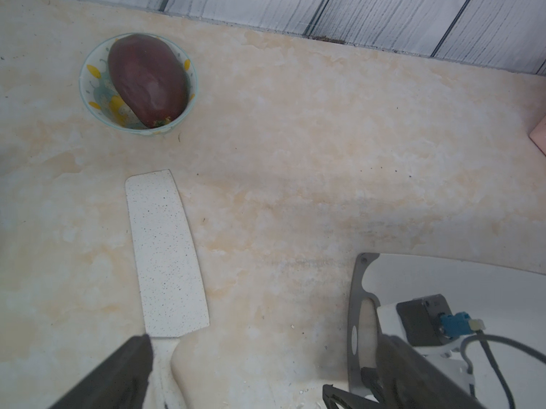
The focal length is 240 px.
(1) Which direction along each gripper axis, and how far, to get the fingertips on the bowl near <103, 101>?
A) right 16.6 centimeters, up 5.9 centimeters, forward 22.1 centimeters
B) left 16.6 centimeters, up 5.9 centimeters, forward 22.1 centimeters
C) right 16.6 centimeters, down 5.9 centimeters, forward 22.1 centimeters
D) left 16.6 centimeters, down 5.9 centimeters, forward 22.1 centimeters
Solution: B
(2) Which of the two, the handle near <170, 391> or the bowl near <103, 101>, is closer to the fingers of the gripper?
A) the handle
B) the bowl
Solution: A
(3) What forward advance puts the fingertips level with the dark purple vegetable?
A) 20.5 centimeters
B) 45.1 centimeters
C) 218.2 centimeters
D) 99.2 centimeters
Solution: A
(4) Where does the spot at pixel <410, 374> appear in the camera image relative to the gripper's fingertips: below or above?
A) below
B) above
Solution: A
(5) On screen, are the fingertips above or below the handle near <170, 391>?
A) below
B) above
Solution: B
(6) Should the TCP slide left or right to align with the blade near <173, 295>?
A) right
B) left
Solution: B
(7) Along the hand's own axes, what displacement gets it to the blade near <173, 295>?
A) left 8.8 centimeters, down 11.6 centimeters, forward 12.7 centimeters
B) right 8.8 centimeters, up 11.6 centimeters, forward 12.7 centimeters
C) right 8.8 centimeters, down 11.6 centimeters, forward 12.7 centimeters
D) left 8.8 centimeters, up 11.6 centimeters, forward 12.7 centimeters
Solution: A
